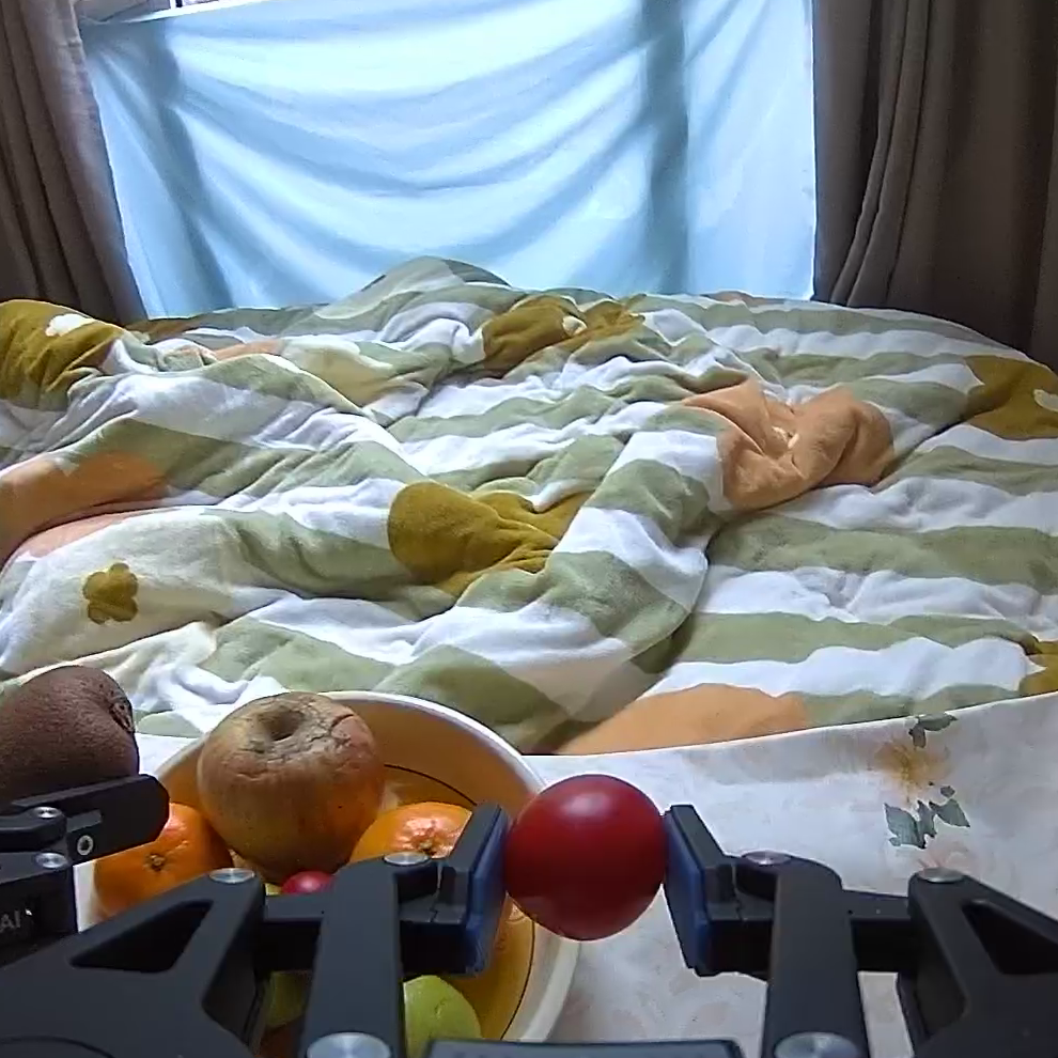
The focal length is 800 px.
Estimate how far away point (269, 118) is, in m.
1.131
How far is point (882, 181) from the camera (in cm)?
100.2
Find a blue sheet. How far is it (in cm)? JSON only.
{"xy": [460, 136], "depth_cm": 116.3}
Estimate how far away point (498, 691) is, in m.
0.529
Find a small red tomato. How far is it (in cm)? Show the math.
Pixel: (586, 854)
Edges: (536, 920), (640, 791)
Span in pixels = √((640 - 536)² + (920 - 791)²) = 166 px
Physical span ≈ 2.8 cm
Depth = focal length · physical span / span in pixels = 800 · 2.8 / 166 = 13.5 cm
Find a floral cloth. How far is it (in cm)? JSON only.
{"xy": [888, 813], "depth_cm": 30.3}
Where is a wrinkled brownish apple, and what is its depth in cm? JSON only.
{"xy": [293, 777], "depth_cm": 25.6}
